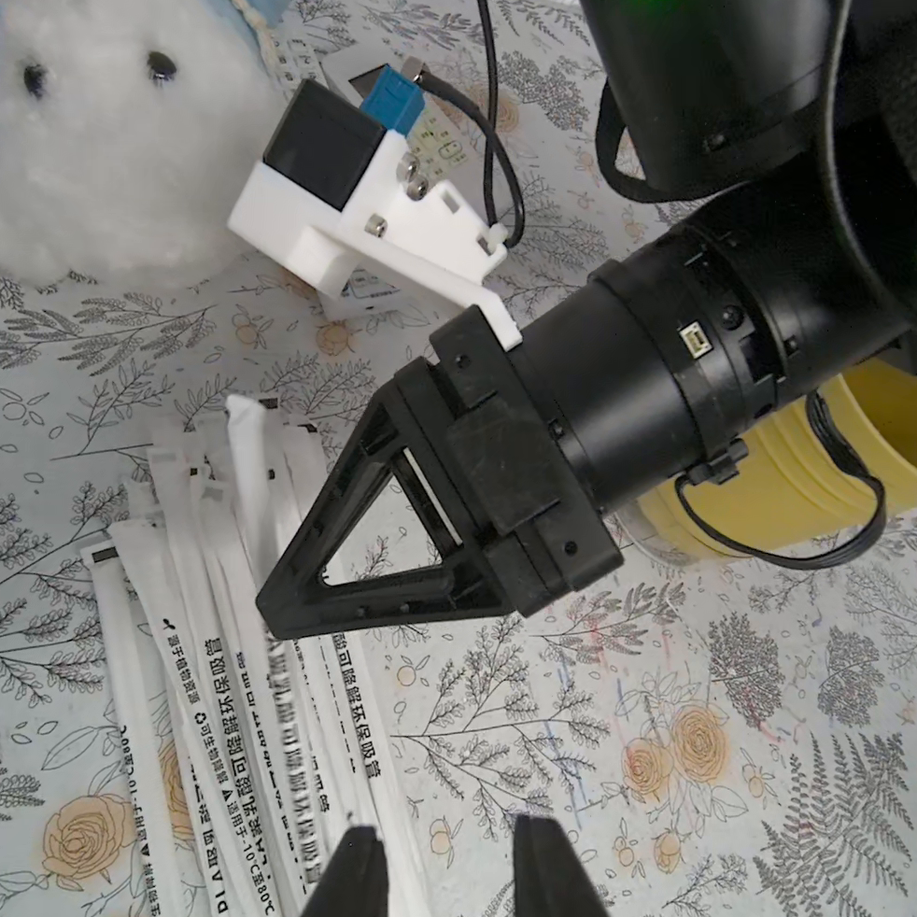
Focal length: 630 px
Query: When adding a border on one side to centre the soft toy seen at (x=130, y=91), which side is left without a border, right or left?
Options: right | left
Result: right
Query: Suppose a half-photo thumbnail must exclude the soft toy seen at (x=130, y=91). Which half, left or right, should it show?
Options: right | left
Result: right
